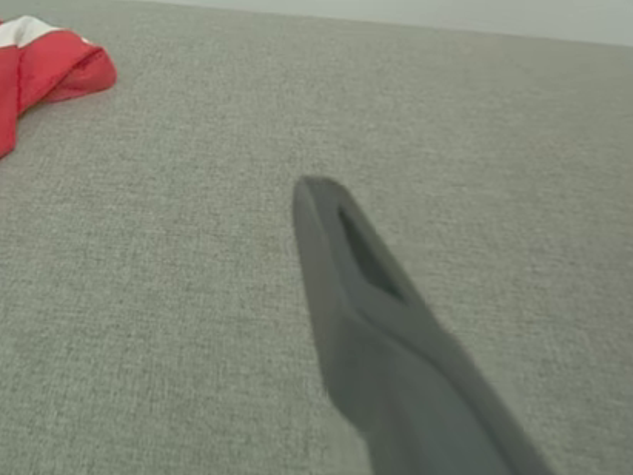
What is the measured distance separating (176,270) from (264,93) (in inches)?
5.51

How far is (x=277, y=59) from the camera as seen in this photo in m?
0.410

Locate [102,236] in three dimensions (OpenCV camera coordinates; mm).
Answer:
(-79, 0, 270)

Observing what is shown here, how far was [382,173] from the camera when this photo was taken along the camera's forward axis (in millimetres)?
326

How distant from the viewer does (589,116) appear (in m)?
0.398

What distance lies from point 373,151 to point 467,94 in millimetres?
85

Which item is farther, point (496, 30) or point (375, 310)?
point (496, 30)

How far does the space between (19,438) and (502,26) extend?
0.576 meters

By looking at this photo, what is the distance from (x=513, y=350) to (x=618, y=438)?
0.037m

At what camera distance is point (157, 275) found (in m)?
0.261

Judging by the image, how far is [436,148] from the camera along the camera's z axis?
13.70 inches

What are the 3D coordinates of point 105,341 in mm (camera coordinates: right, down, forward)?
(-67, 34, 236)

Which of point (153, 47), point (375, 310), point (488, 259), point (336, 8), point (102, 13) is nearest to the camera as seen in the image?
point (375, 310)

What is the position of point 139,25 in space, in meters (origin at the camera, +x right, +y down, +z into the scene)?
(-0.106, -0.129, 0.438)

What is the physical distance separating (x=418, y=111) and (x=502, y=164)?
0.170 ft

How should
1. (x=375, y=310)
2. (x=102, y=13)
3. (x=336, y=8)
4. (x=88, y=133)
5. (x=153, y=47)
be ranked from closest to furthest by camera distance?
1. (x=375, y=310)
2. (x=88, y=133)
3. (x=153, y=47)
4. (x=102, y=13)
5. (x=336, y=8)

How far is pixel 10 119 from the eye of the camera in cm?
30.5

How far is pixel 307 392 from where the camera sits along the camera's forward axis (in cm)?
23.7

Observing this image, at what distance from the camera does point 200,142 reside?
32.7 cm

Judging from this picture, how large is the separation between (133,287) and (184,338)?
2.8cm

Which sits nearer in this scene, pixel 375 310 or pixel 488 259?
pixel 375 310

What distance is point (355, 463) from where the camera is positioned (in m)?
0.224

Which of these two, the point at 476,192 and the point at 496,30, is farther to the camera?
the point at 496,30
